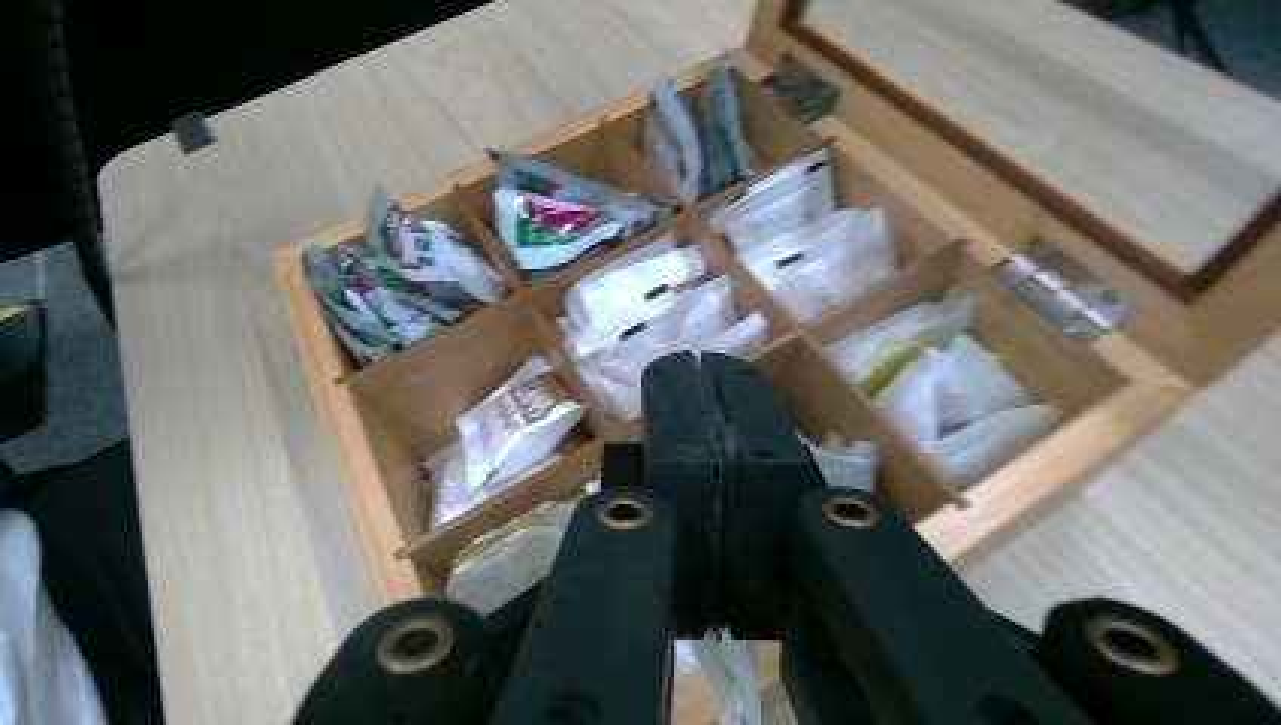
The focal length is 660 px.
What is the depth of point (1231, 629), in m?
0.22
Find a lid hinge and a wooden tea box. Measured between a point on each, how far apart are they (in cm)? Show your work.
Lid hinge: at (1083, 303), depth ≈ 20.8 cm
Wooden tea box: at (1110, 252), depth ≈ 20.0 cm
Gap across the image ≈ 1.5 cm
Depth gap = 20.8 - 20.0 = 0.8 cm
Distance = √(gap across the image² + depth gap²) = √(1.5² + 0.8²) = 1.7 cm
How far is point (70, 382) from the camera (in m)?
1.18
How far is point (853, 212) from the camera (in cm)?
25.9
